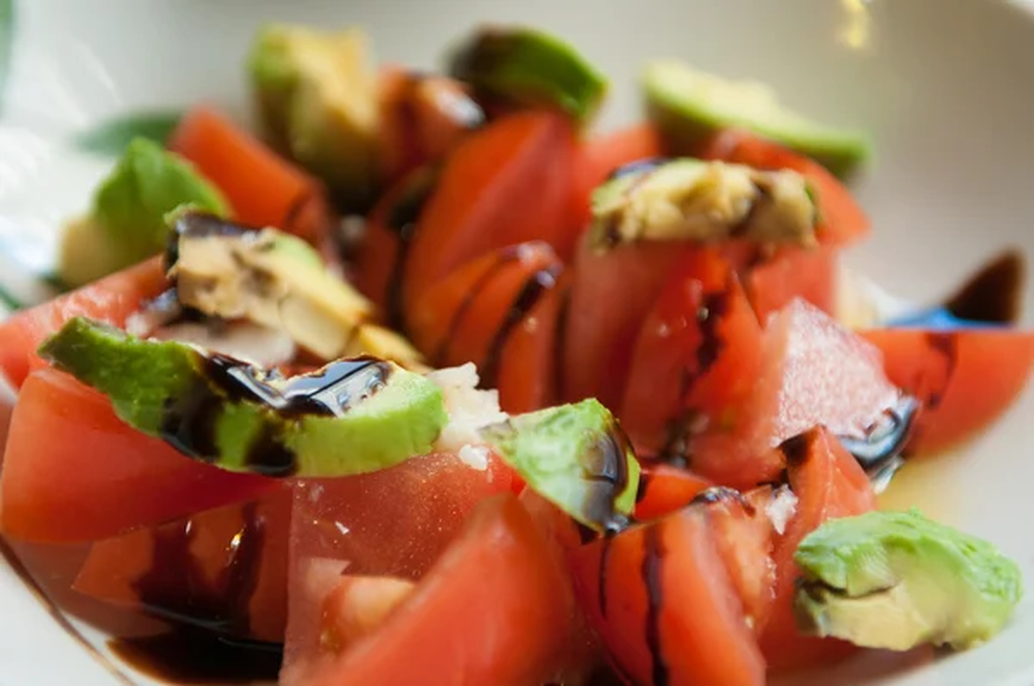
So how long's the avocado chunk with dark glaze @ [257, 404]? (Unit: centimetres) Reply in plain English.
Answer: Looks like 4.9 cm.
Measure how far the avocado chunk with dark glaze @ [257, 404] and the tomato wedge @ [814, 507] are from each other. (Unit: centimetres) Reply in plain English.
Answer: Somewhere around 7.1 cm.
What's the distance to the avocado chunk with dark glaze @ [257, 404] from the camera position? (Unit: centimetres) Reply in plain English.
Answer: I'd say 20.1 cm.
